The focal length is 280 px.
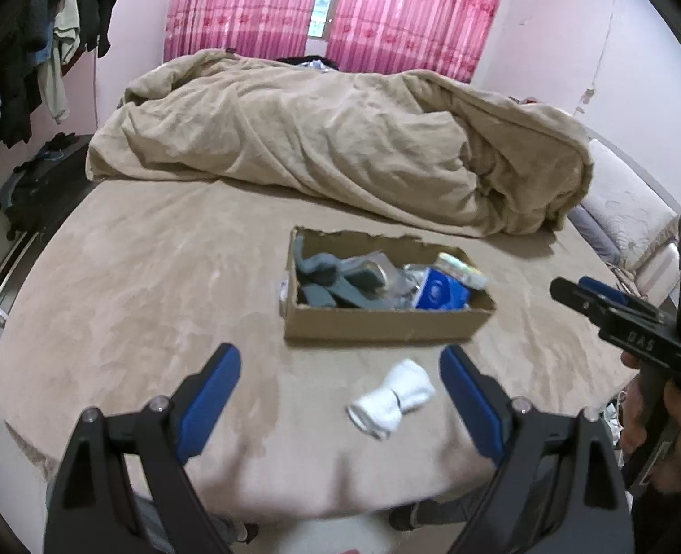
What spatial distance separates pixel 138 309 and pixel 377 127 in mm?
476

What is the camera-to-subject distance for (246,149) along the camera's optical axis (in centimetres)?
42.8

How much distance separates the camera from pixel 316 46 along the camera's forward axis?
187.8 cm

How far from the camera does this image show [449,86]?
46.1 centimetres

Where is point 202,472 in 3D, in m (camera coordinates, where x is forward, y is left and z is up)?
(0.182, 0.127, -0.181)

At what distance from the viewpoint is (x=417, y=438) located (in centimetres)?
25.4

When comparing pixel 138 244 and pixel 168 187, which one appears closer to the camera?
pixel 138 244

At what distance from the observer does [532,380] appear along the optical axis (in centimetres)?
33.0

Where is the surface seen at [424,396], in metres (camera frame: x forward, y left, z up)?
(0.261, -0.088, -0.125)

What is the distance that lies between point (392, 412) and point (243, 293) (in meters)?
0.219

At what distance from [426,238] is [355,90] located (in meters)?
0.413

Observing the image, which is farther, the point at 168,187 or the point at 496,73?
the point at 496,73

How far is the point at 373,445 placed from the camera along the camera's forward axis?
0.242 m

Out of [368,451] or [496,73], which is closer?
[368,451]

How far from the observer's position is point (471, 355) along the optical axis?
13.25 inches

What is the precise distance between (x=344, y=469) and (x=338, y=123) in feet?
1.684

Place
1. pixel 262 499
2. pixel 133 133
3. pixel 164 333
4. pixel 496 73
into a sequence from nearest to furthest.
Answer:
pixel 262 499 → pixel 164 333 → pixel 133 133 → pixel 496 73

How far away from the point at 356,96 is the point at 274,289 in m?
0.487

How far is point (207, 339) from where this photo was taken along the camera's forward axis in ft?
0.879

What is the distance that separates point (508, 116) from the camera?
1.267 ft

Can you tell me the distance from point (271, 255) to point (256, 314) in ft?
0.339

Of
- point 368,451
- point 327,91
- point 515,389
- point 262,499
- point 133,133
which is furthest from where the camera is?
point 327,91

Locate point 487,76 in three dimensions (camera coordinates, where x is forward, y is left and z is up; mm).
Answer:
(2028, -1578, 2130)
